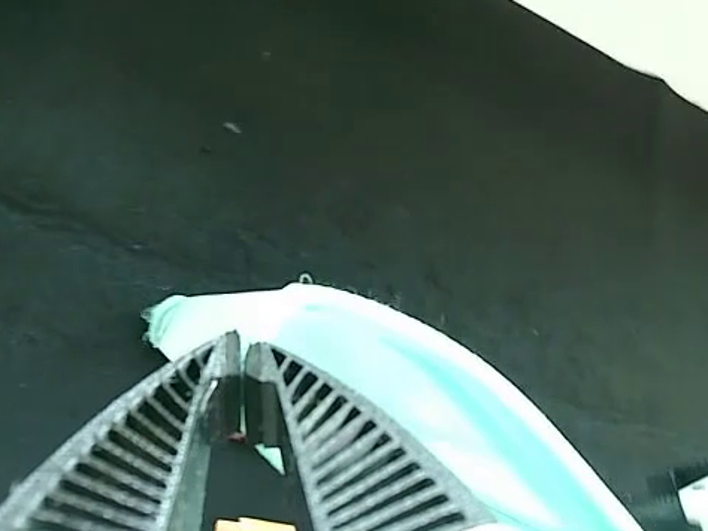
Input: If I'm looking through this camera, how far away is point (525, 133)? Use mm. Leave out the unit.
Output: 442
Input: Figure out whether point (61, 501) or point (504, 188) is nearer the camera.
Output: point (61, 501)
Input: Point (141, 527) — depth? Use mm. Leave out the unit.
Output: 84
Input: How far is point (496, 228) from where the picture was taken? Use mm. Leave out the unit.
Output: 405
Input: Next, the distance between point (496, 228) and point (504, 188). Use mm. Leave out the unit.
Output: 30
